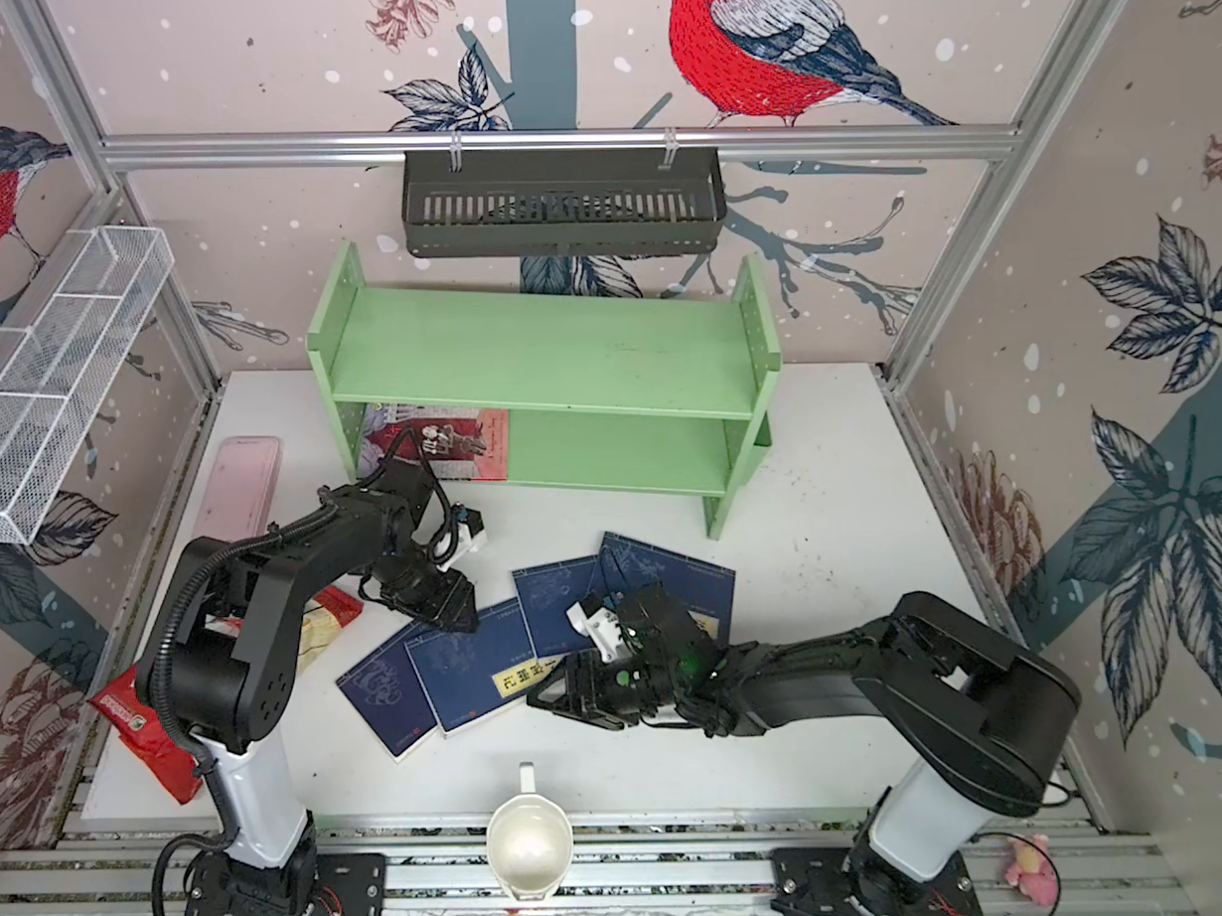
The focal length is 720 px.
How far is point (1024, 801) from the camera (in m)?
0.444
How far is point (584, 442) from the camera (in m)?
0.976
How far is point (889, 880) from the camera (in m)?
0.643
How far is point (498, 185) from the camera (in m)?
0.952
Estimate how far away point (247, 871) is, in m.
0.632
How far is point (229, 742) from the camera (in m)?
0.504
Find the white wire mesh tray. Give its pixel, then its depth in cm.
(18, 436), 74.4 cm
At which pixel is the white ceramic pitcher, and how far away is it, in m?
(530, 837), 0.766 m
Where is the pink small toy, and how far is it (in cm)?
(1029, 867), 73.8 cm
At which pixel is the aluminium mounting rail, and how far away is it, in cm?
(1032, 887), 72.9 cm
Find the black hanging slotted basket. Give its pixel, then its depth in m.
(457, 201), 0.953 m
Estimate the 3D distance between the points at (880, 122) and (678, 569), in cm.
64.4
